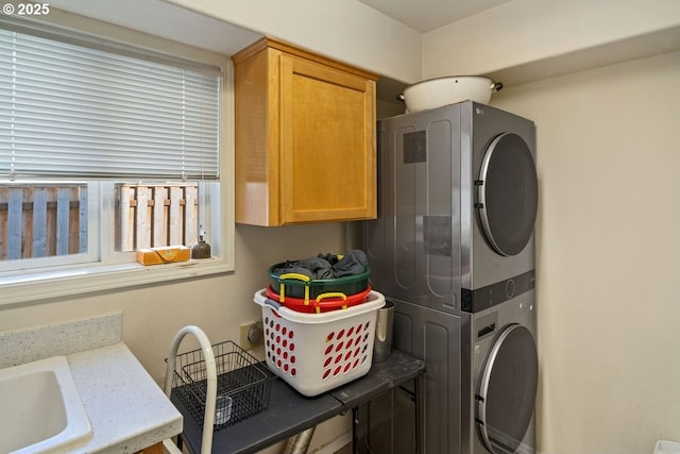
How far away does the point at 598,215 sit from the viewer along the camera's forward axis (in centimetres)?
179

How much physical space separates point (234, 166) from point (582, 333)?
1965 millimetres

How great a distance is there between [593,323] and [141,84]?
2399 mm

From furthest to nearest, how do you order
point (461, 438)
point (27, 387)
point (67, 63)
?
point (461, 438) → point (67, 63) → point (27, 387)

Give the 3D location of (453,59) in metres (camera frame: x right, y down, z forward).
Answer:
(0.63, -0.93, 1.97)

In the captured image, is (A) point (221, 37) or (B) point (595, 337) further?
(B) point (595, 337)

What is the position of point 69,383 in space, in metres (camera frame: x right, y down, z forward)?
(-0.79, 0.46, 1.04)

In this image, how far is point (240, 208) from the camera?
162 centimetres

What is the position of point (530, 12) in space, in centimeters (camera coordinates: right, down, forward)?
(90, -101, 167)

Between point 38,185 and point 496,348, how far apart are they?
198 centimetres

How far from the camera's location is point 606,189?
5.81 feet

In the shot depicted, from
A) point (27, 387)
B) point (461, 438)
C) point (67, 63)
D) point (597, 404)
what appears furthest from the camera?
point (597, 404)

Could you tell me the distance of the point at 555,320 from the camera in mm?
1950

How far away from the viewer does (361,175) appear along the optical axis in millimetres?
1746

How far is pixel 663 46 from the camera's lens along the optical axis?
5.03 ft

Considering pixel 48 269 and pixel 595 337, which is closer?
pixel 48 269

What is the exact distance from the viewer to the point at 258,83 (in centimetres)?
147

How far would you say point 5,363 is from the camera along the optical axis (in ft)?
3.76

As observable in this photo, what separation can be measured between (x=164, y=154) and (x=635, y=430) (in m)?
2.54

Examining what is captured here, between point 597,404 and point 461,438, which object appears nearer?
point 461,438

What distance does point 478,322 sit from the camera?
60.2 inches

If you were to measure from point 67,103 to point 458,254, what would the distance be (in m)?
1.62

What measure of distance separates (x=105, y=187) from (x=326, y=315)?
1037mm
